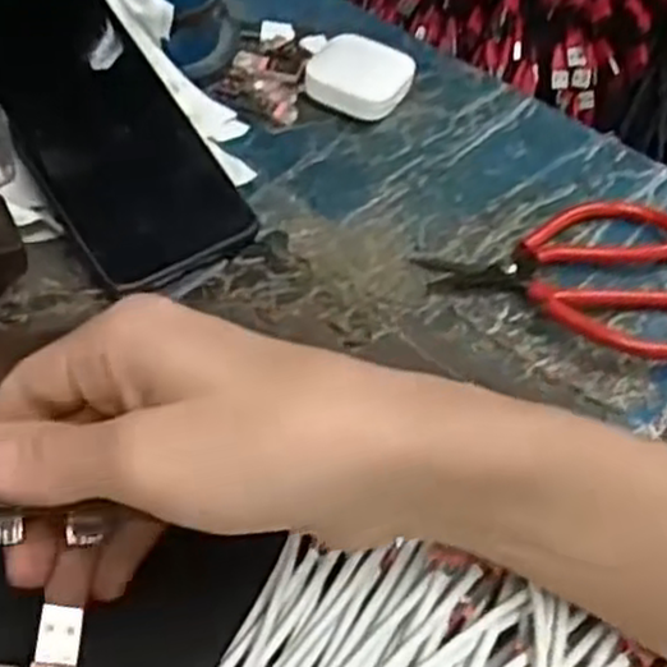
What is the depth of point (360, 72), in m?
0.462
